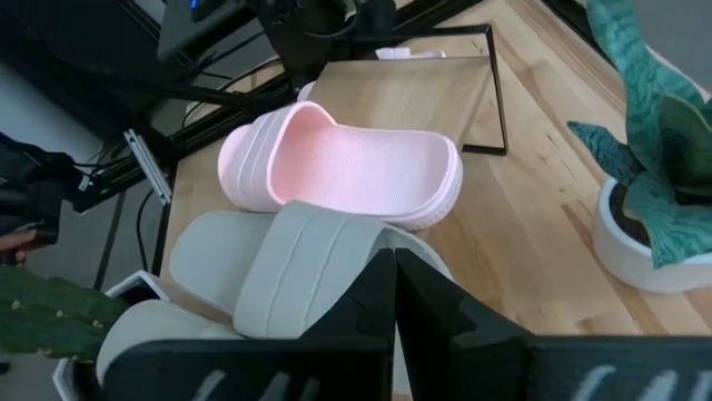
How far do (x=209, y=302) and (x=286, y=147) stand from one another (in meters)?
0.134

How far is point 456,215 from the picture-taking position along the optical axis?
433 mm

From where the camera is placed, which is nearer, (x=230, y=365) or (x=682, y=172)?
(x=230, y=365)

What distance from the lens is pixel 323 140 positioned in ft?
1.043

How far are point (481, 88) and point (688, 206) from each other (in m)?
0.175

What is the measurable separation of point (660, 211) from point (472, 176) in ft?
0.873

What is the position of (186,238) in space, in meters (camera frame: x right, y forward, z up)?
(-0.155, 0.316, -0.033)

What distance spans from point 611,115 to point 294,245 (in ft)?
1.328

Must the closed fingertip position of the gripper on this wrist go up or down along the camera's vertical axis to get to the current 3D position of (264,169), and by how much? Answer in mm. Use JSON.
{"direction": "up", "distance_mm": 43}

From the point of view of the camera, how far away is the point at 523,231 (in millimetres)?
391

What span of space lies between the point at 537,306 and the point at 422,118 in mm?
213

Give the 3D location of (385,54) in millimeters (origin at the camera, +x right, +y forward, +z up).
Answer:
(27, 431, 176)

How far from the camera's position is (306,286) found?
0.695 feet

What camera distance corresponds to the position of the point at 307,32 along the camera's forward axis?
1.297 feet

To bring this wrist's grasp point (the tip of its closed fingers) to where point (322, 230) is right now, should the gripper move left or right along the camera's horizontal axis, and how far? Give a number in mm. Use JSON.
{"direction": "left", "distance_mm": 36}

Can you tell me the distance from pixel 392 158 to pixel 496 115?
0.889 ft

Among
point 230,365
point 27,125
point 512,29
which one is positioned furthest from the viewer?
point 27,125

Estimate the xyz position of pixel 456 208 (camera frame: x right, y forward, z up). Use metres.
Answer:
(0.114, 0.439, -0.009)

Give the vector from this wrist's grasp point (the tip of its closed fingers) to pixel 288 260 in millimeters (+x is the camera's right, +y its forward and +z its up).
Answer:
(-56, 114, -18)

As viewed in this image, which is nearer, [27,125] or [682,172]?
[682,172]

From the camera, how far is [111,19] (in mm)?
2570

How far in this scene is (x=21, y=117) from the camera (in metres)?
2.486

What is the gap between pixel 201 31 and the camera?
93.2 centimetres

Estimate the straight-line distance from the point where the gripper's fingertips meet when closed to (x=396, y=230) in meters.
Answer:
0.128

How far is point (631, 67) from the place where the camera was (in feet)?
0.706

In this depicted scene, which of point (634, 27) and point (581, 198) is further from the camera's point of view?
point (581, 198)

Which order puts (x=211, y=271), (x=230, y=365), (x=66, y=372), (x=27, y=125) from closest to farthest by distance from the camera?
1. (x=230, y=365)
2. (x=211, y=271)
3. (x=66, y=372)
4. (x=27, y=125)
